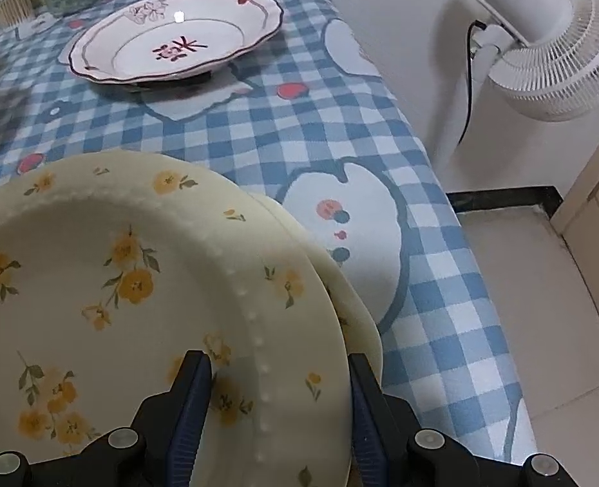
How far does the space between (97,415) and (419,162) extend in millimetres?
213

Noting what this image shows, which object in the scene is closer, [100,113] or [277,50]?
[100,113]

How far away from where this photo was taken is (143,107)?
0.850 feet

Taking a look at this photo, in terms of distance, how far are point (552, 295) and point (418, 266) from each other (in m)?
1.068

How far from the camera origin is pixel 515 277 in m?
1.028

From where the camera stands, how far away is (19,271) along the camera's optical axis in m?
0.144

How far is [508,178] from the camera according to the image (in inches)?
41.56

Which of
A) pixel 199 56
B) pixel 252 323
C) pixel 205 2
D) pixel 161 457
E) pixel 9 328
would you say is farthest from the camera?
pixel 205 2

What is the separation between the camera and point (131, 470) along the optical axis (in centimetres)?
6.7

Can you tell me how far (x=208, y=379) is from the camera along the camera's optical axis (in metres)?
0.113

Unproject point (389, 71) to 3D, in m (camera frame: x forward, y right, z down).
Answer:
(0.693, 0.174, -0.328)

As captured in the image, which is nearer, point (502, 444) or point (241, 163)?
point (502, 444)

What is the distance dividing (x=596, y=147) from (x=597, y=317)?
0.510 meters

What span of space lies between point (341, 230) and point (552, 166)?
1.138 meters

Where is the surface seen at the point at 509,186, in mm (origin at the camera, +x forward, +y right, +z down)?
(1090, 644, -180)

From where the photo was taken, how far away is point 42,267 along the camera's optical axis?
0.482 ft

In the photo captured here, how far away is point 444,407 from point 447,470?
0.093 meters

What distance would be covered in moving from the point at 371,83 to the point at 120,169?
0.199 metres

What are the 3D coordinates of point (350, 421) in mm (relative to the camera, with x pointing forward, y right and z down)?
(99, 14, 48)

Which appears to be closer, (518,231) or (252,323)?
(252,323)

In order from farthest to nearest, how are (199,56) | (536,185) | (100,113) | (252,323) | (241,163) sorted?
(536,185) → (199,56) → (100,113) → (241,163) → (252,323)

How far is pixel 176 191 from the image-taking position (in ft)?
0.464

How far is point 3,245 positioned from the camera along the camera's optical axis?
140 millimetres
